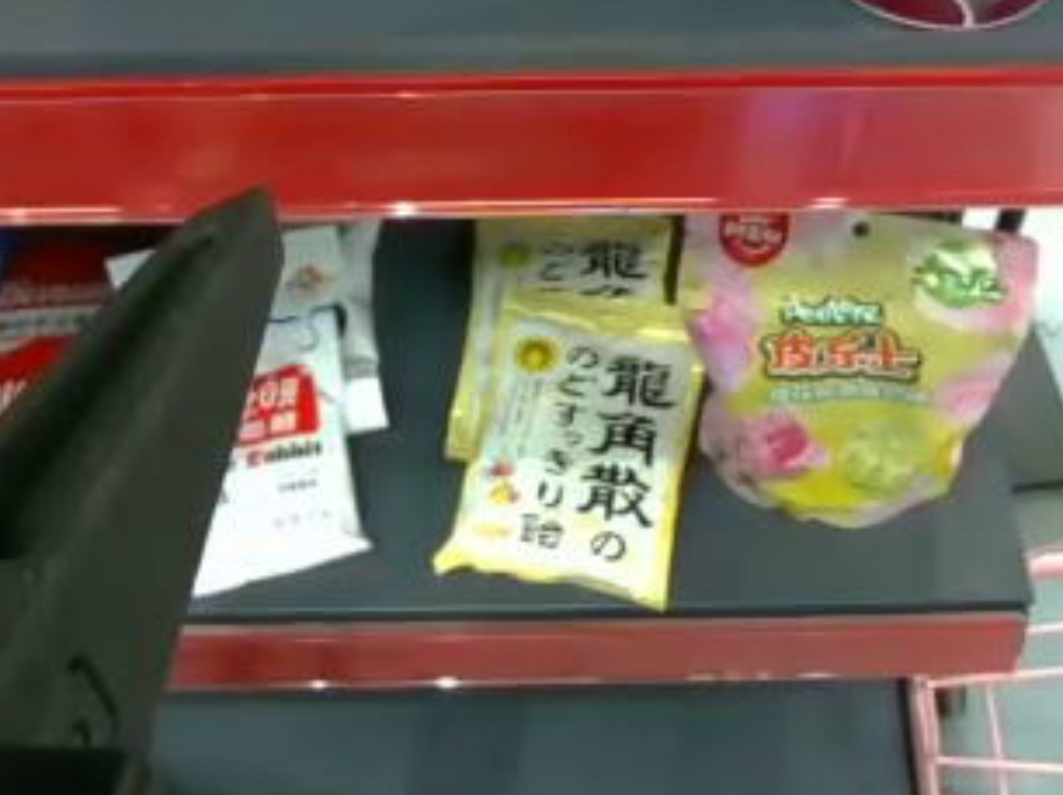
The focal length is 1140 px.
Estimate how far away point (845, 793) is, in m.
0.95
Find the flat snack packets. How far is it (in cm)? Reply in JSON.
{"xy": [613, 425], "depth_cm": 68.0}
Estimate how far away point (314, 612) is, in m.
0.65
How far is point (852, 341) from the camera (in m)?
0.58
